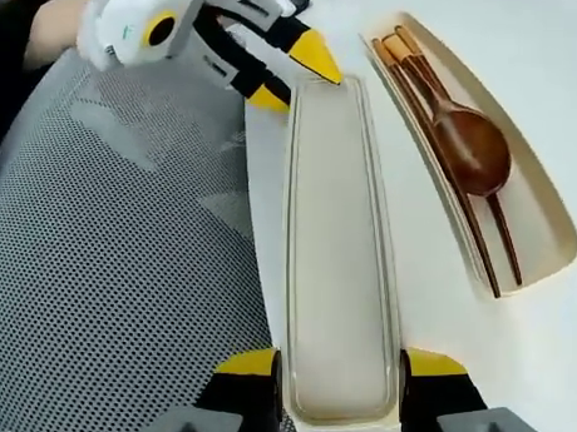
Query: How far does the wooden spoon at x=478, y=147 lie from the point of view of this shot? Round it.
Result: It's about 10cm away.
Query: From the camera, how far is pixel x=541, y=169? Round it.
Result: The camera is 8cm from pixel x=541, y=169.
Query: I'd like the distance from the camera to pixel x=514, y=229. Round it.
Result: Around 9cm.
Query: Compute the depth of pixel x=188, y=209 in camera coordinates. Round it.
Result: Around 22cm.
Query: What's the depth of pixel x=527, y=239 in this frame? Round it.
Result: Its depth is about 9cm.
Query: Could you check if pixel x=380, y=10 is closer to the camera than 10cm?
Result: no
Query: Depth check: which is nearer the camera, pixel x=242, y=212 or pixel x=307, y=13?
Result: Pretty sure it's pixel x=242, y=212.
